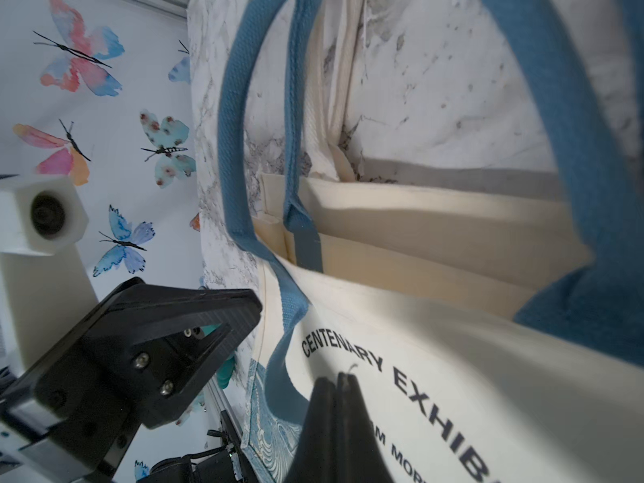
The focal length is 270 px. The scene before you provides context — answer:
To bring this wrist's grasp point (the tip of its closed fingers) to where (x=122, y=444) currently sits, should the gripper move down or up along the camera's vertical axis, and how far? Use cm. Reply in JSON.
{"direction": "down", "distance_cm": 4.5}

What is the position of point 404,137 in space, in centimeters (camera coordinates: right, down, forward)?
(4.4, -5.1, 14.1)

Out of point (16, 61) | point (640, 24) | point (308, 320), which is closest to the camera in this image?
point (640, 24)

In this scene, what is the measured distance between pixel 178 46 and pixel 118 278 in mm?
484

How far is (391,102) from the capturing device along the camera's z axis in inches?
5.79

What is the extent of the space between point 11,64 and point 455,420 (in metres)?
0.756

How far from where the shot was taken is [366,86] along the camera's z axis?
0.161 metres

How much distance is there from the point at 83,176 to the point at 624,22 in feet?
2.366

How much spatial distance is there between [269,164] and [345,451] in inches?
10.21

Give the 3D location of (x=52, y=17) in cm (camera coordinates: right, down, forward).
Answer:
(-46.8, -36.4, 47.9)

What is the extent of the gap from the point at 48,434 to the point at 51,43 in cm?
65.8

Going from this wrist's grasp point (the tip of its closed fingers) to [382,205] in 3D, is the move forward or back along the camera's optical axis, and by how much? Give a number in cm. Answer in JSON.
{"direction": "forward", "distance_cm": 4.6}

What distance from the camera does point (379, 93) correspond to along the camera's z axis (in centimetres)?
15.3

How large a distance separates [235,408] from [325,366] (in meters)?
0.403

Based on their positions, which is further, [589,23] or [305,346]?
[305,346]

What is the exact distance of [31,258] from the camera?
0.407 ft

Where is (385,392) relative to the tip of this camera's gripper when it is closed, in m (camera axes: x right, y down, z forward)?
(0.030, 0.022, 0.043)

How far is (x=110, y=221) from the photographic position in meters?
0.571

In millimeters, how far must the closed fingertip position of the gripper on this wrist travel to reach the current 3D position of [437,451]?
65

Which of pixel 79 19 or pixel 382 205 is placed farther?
pixel 79 19

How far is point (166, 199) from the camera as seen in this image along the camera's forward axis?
62.3cm

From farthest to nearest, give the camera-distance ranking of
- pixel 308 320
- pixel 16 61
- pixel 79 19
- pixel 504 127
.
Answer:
1. pixel 79 19
2. pixel 16 61
3. pixel 308 320
4. pixel 504 127

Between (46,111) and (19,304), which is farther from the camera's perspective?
(46,111)

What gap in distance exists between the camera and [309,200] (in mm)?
179

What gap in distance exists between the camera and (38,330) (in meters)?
0.130

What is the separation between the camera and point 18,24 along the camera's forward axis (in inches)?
18.12

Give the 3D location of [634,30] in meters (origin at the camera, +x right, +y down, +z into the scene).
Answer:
(0.087, -0.055, 0.072)
